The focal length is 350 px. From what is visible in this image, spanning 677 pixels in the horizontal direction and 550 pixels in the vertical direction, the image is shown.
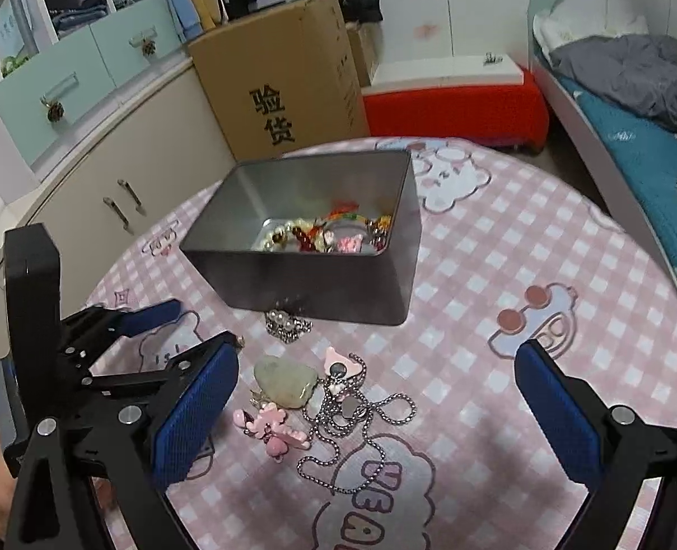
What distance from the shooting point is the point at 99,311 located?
21.9 centimetres

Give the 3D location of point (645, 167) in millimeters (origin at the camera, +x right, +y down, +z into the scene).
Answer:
(749, -249, 566)

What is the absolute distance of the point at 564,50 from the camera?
89.4 centimetres

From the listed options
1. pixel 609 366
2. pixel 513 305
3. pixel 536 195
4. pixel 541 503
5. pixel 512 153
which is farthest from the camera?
pixel 512 153

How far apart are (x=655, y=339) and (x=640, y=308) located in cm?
2.5

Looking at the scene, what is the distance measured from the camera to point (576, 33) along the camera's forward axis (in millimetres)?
948

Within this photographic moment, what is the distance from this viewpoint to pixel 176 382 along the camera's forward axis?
86 millimetres

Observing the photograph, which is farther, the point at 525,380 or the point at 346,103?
the point at 346,103

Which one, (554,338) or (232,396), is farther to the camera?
(232,396)

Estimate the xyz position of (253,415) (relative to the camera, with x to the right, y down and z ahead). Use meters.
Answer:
(-0.055, 0.089, 0.201)

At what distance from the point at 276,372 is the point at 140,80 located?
1095 millimetres

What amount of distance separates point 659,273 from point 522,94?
1253 millimetres

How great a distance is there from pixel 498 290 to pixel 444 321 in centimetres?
4.1

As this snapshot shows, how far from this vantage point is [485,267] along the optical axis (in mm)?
219

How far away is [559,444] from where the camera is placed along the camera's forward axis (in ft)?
0.231

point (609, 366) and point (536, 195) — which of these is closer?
point (609, 366)

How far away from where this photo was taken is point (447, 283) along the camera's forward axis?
222mm

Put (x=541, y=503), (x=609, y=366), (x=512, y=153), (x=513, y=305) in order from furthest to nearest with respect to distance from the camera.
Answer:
(x=512, y=153) > (x=513, y=305) > (x=609, y=366) > (x=541, y=503)

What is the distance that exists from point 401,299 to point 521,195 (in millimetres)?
140

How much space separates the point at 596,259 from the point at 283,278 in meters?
0.213

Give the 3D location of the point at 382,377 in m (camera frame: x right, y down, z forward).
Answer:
(0.025, 0.060, 0.195)

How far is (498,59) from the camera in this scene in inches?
46.74

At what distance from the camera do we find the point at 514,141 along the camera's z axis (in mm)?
1267
